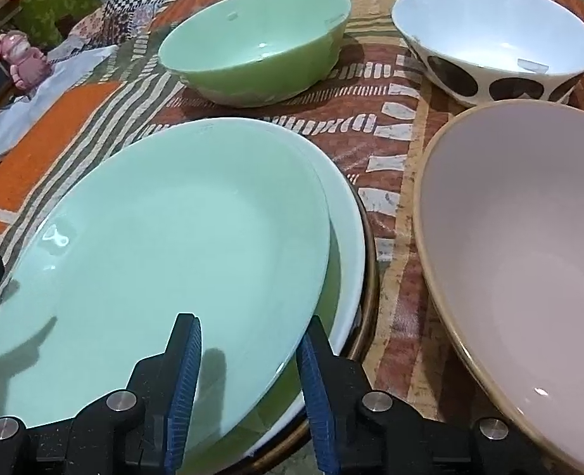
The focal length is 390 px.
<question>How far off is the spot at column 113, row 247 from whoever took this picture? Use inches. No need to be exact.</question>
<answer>8 in.</answer>
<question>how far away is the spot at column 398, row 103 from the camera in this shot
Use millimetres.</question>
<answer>219 mm.</answer>
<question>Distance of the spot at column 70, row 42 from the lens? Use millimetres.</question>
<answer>935 mm.</answer>
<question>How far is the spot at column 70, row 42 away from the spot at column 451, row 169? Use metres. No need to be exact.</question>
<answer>1.21 m.</answer>
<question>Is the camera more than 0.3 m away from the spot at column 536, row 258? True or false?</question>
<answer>False.</answer>
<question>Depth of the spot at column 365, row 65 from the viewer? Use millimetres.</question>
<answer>257 mm.</answer>
